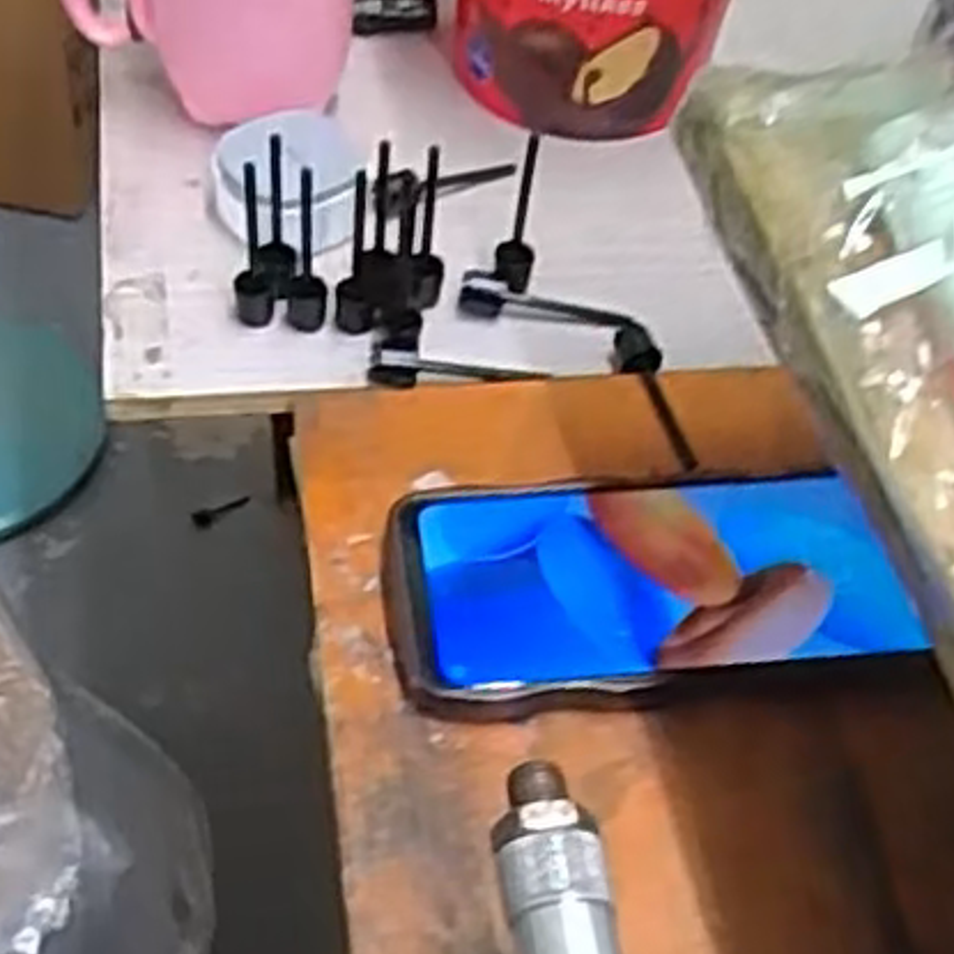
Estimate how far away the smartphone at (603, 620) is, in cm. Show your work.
Edges: (385, 607), (903, 579)
Actual span across the line of sight ≈ 15.9 cm
Span in the image = √((903 - 385)² + (607 - 579)²) = 519 px
Focal length ≈ 1390 px
Distance = focal length × actual span / span in the image = 1390 × 15.9 / 519 = 42.6 cm
